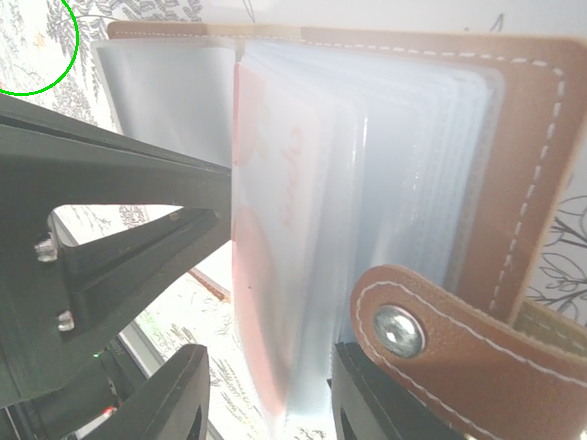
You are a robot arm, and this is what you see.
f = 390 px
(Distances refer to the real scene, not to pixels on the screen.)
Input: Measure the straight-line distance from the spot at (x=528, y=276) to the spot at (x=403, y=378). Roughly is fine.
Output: About 1 inch.
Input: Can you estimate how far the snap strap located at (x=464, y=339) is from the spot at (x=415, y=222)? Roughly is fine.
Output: It's about 1 inch.
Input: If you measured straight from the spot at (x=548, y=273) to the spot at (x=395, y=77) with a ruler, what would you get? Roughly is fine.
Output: It's about 2 inches.
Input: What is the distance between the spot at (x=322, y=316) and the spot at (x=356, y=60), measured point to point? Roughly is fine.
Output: Roughly 2 inches in a straight line.
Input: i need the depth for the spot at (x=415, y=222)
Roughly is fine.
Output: Maybe 3 inches.
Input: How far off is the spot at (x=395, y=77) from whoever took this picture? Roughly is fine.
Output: Around 3 inches.
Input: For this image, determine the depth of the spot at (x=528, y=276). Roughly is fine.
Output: Depth: 3 inches.
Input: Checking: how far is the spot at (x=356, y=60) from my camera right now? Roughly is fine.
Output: Depth: 3 inches.
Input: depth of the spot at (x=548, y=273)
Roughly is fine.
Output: Depth: 3 inches.
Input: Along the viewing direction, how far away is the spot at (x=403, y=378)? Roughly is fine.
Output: 3 inches from the camera.
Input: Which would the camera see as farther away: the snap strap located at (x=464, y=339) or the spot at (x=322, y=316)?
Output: The spot at (x=322, y=316), I'd say.
